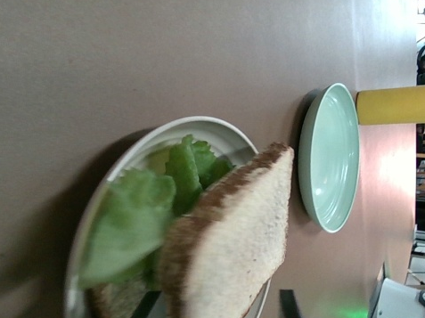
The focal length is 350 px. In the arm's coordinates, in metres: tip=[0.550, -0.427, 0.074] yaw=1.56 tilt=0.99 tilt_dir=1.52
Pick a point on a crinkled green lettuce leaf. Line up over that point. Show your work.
Crinkled green lettuce leaf: at (134, 218)
Going straight down, the gripper lands at: (188, 296)
Error right in the picture ≈ -0.009 m
Error up in the picture ≈ 0.040 m
Picture right, in the arm's axes = (cos(yaw), sin(yaw)) = (cos(1.56), sin(1.56)) = (0.011, 1.000)
Picture up, in the arm's axes = (-sin(yaw), cos(yaw)) = (-1.000, 0.011)
Move = error right × picture right + error up × picture up = -0.009 × (0.011, 1.000) + 0.040 × (-1.000, 0.011) = (-0.040, -0.009) m
New position = tip + move = (0.550, -0.427) + (-0.040, -0.009) = (0.510, -0.436) m
Distance to move = √((-0.040)² + (-0.009)²) = 0.041 m
Already lined up (within 0.02 m)? 0.041 ≥ 0.02, so no
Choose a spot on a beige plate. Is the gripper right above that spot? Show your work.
Beige plate: at (224, 130)
Going straight down, the gripper lands at: (188, 296)
Error right in the picture ≈ 0.089 m
Error up in the picture ≈ 0.085 m
Picture right, in the arm's axes = (cos(yaw), sin(yaw)) = (cos(1.56), sin(1.56)) = (0.011, 1.000)
Picture up, in the arm's axes = (-sin(yaw), cos(yaw)) = (-1.000, 0.011)
Move = error right × picture right + error up × picture up = 0.089 × (0.011, 1.000) + 0.085 × (-1.000, 0.011) = (-0.084, 0.090) m
New position = tip + move = (0.550, -0.427) + (-0.084, 0.090) = (0.466, -0.337) m
Distance to move = √((-0.084)² + 0.090²) = 0.123 m
Lined up (within 0.02 m)? 0.123 ≥ 0.02, so no
